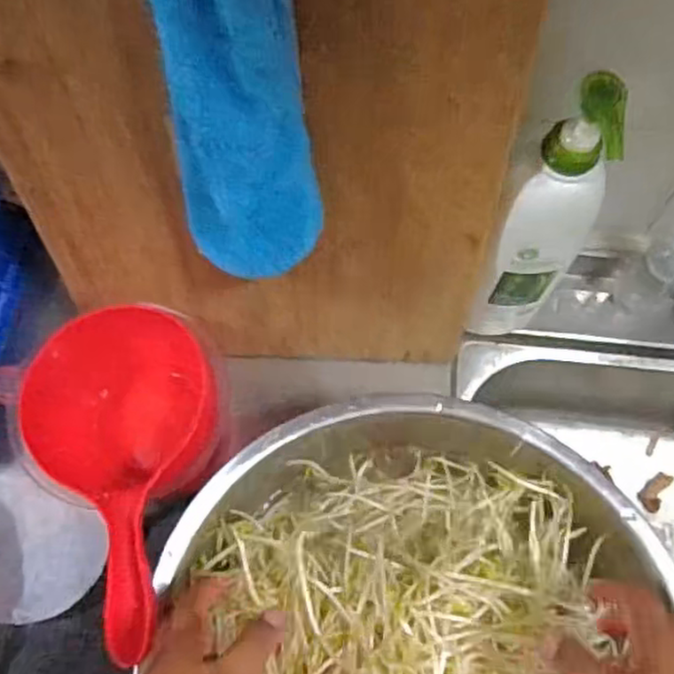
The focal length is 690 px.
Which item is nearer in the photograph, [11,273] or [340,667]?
[340,667]

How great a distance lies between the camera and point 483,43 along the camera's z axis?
378 mm

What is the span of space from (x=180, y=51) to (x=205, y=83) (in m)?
0.021

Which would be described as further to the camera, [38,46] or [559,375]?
[559,375]

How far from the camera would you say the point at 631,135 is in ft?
2.066

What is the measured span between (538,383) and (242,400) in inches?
14.17

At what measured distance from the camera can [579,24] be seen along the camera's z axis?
1.912 ft

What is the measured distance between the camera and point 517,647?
0.475 meters

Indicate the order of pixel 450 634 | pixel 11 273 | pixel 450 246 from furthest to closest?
pixel 11 273, pixel 450 246, pixel 450 634

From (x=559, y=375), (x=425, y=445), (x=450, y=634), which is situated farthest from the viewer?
(x=559, y=375)

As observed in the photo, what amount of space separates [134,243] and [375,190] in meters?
0.184

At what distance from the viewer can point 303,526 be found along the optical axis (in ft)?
1.792

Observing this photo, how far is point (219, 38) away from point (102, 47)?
0.299 feet

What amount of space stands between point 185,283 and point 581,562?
0.372 m

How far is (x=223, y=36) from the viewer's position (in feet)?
1.098

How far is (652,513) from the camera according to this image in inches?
30.50

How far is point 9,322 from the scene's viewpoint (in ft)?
2.145

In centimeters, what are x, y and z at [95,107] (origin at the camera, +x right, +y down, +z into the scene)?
(-14.6, -13.9, 41.8)

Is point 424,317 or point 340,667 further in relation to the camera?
point 424,317

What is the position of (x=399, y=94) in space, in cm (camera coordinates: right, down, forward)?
(3.7, -14.4, 41.0)

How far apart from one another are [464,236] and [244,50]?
226mm

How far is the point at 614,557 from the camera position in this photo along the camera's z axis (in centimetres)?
50.3

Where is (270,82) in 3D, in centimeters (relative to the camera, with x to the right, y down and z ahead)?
(-3.5, -13.4, 36.4)
